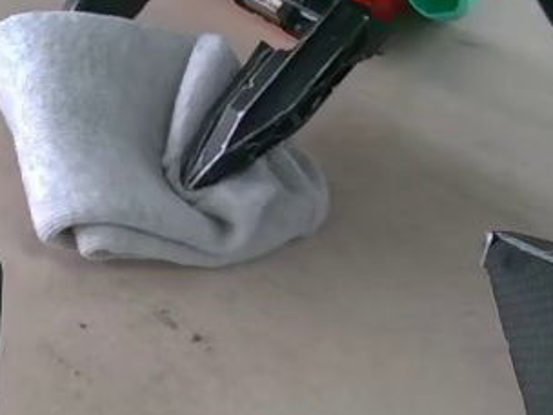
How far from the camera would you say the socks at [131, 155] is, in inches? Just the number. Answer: 8.4
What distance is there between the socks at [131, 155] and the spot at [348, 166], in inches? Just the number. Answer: 3.8
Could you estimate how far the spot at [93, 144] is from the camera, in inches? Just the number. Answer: 8.1
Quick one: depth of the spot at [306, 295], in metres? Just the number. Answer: 0.226
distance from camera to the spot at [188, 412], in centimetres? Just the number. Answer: 18.3
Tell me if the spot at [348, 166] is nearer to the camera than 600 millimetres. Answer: yes
